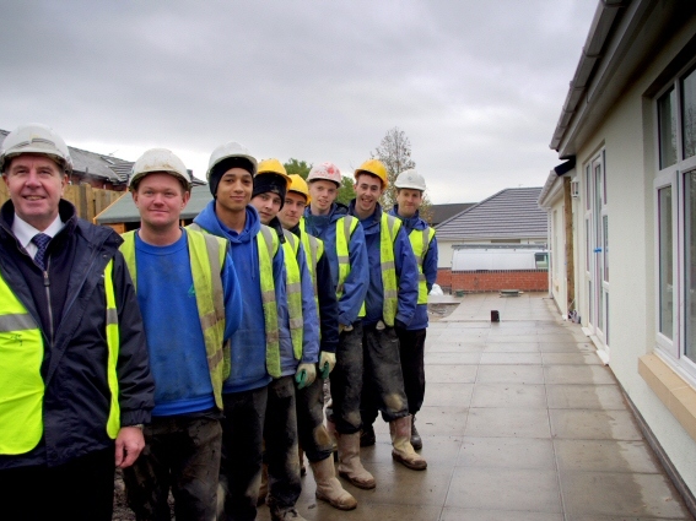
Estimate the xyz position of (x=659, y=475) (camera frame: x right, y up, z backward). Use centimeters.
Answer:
(208, -143, -418)

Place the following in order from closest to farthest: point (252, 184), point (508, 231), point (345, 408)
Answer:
1. point (252, 184)
2. point (345, 408)
3. point (508, 231)

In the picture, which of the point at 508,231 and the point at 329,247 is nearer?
the point at 329,247

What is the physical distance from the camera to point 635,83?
5.29 metres

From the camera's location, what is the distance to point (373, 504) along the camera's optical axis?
3891mm

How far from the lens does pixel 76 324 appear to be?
84.0 inches

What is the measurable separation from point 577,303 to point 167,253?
10416 millimetres

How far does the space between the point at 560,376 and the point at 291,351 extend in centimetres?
480

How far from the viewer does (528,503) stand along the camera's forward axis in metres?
3.81

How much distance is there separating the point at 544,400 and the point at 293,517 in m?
3.56

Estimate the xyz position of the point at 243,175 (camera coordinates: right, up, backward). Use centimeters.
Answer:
(-52, 42, -307)

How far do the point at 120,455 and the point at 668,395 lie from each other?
11.0ft

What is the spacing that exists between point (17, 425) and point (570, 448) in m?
4.03

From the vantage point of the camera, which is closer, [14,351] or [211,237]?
[14,351]

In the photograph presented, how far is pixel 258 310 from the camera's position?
10.2ft

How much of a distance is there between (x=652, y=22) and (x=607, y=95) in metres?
2.25

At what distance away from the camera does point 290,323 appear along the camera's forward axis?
3.34 metres

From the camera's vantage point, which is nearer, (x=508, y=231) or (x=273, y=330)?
(x=273, y=330)

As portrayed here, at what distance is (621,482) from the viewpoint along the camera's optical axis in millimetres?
4085

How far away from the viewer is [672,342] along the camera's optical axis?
4.41 meters

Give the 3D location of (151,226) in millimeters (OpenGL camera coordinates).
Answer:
(-840, 147, -2619)

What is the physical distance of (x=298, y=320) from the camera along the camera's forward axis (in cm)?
337

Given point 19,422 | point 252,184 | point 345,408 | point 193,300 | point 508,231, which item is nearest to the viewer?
point 19,422
